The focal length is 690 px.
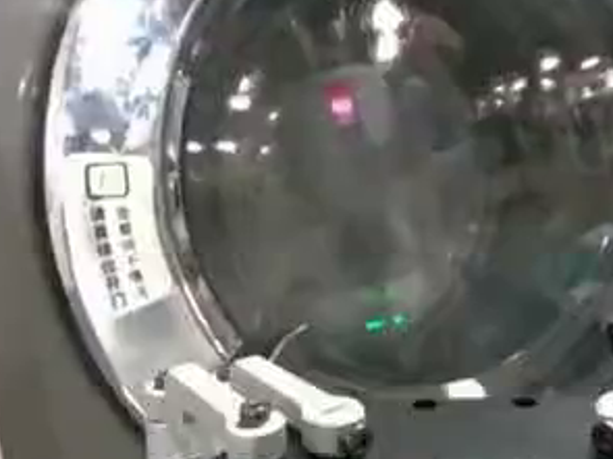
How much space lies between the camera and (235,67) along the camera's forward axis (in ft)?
1.70

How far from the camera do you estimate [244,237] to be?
1.773 ft

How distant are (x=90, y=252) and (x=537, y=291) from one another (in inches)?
13.50

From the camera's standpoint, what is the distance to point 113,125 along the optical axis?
45.3 centimetres

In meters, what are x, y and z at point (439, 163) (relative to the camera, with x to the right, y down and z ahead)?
(0.112, -0.055, 0.561)

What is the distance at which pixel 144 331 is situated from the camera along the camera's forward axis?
18.27 inches

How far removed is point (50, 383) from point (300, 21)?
0.30 metres

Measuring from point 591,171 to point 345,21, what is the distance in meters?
0.24

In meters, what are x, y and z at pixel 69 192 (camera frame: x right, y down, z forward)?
(-0.140, -0.024, 0.446)

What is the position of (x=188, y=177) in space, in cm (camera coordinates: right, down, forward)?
(-8.0, -3.7, 50.1)

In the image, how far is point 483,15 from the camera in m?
0.54

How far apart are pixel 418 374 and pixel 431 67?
0.25 meters

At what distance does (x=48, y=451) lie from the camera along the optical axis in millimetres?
482

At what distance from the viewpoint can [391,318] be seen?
56.6cm

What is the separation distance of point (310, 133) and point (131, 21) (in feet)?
0.52

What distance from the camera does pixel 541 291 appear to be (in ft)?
1.83

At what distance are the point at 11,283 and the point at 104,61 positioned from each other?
0.15m

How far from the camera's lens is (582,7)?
1.691ft
